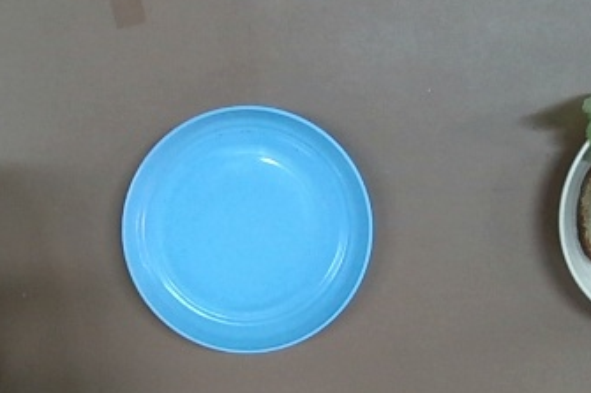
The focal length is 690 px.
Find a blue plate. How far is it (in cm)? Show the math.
Location: (249, 215)
Endpoints: (122, 229), (371, 229)
Size in the image = 371 − 122 = 249 px
Actual size ≈ 19.8 cm
Distance from the camera = focal length × actual size / size in the image = 690 × 19.8 / 249 = 54.9 cm
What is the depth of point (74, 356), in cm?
58.4
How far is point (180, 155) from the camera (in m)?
0.543
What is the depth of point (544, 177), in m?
0.558
